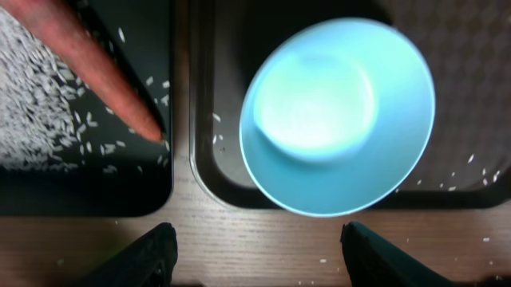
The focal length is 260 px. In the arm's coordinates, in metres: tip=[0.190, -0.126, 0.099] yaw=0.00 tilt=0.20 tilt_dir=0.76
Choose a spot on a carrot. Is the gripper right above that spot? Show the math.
Carrot: at (49, 18)
Going straight down, the gripper lands at: (235, 143)
Gap right in the picture ~ -0.098 m
Gap up in the picture ~ 0.081 m
Picture right, in the arm's axes = (cos(yaw), sin(yaw)) = (cos(0.00), sin(0.00)) = (1.000, 0.000)
Picture up, in the arm's axes = (-sin(yaw), cos(yaw)) = (0.000, 1.000)
Move = gap right * picture right + gap up * picture up = -0.098 * (1.000, 0.000) + 0.081 * (0.000, 1.000) = (-0.098, 0.081) m
Target = tip + move = (0.190, -0.126) + (-0.098, 0.081) = (0.092, -0.045) m
Distance to move = sqrt((-0.098)**2 + 0.081**2) = 0.127 m
Lined up (within 0.02 m)? 0.127 >= 0.02, so no
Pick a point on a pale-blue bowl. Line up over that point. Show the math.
Pale-blue bowl: at (327, 188)
Going straight down, the gripper lands at: (235, 143)
Gap right in the picture ~ 0.066 m
Gap up in the picture ~ -0.028 m
Picture right, in the arm's axes = (cos(yaw), sin(yaw)) = (cos(0.00), sin(0.00)) = (1.000, 0.000)
Picture up, in the arm's axes = (-sin(yaw), cos(yaw)) = (0.000, 1.000)
Move = gap right * picture right + gap up * picture up = 0.066 * (1.000, 0.000) + (-0.028) * (0.000, 1.000) = (0.066, -0.028) m
Target = tip + move = (0.190, -0.126) + (0.066, -0.028) = (0.256, -0.154) m
Distance to move = sqrt(0.066**2 + (-0.028)**2) = 0.072 m
Lined up before moving (within 0.02 m)? 0.072 >= 0.02, so no
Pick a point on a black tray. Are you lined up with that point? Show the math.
Black tray: at (458, 33)
Going straight down, the gripper lands at: (235, 143)
Gap right in the picture ~ 0.166 m
Gap up in the picture ~ 0.082 m
Picture right, in the arm's axes = (cos(yaw), sin(yaw)) = (cos(0.00), sin(0.00)) = (1.000, 0.000)
Picture up, in the arm's axes = (-sin(yaw), cos(yaw)) = (0.000, 1.000)
Move = gap right * picture right + gap up * picture up = 0.166 * (1.000, 0.000) + 0.082 * (0.000, 1.000) = (0.166, 0.082) m
Target = tip + move = (0.190, -0.126) + (0.166, 0.082) = (0.356, -0.044) m
Distance to move = sqrt(0.166**2 + 0.082**2) = 0.185 m
Lined up (within 0.02 m)? 0.185 >= 0.02, so no
